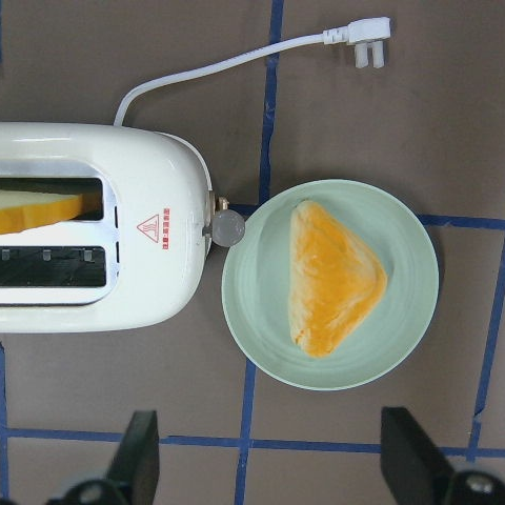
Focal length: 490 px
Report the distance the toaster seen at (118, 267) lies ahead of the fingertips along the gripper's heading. Estimated 14.9 centimeters.
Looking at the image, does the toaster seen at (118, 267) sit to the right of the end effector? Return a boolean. False
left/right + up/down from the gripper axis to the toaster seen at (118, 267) You'd move 8.3 centimeters to the left and 3.2 centimeters up.
